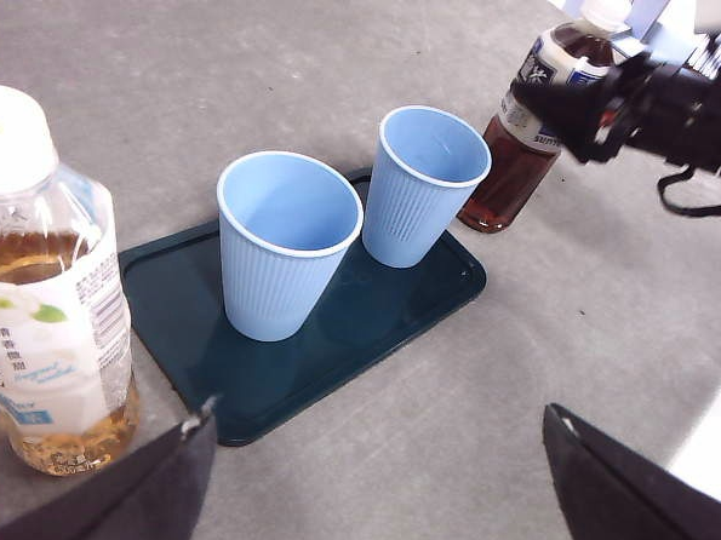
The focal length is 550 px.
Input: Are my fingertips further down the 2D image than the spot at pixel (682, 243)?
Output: Yes.
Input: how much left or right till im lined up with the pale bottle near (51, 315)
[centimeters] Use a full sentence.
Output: With respect to the gripper tips, the lateral displacement of the pale bottle near (51, 315) is 11.5 cm left.
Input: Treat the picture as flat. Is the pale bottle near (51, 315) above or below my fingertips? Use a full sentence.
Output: In the picture, the pale bottle near (51, 315) is above the fingertips.
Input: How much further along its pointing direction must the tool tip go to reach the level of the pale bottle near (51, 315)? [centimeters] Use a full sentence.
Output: For the fingertips to be even with the pale bottle near (51, 315), the arm must advance 7.1 cm.
